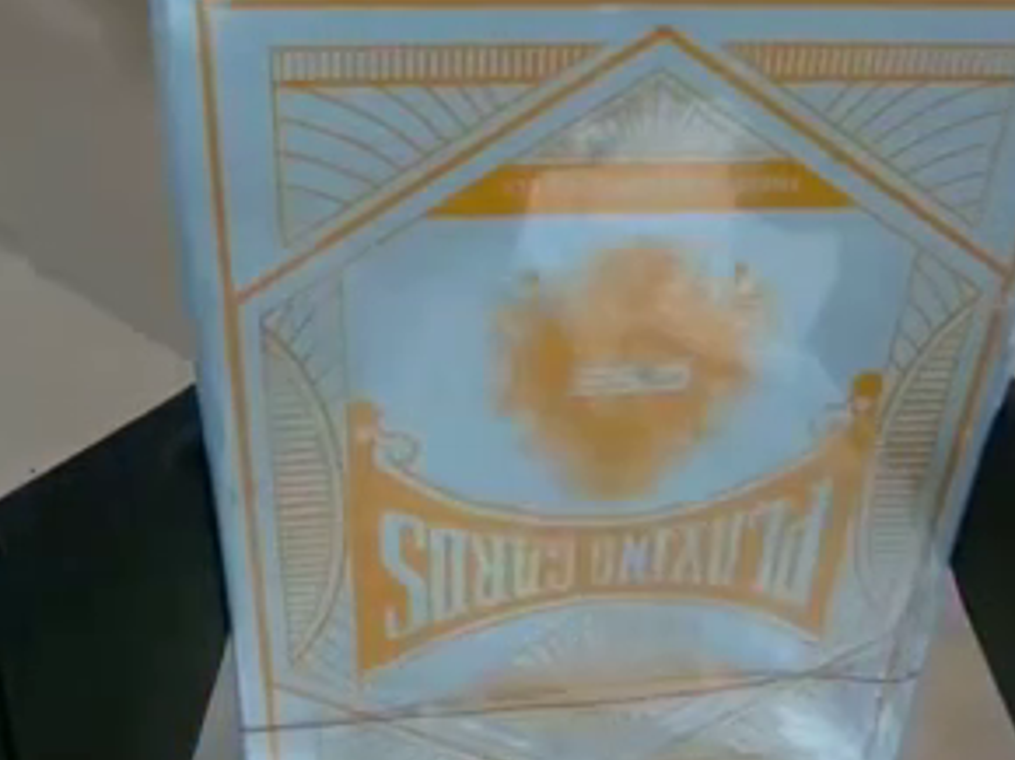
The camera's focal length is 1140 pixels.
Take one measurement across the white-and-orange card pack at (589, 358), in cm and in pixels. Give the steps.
True size ≈ 6.3 cm
Opposite edges: (197, 358), (1009, 358)
Size in the image = 1009 − 197 = 812 px
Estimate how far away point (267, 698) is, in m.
0.100
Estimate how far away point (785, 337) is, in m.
0.088
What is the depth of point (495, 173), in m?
0.077
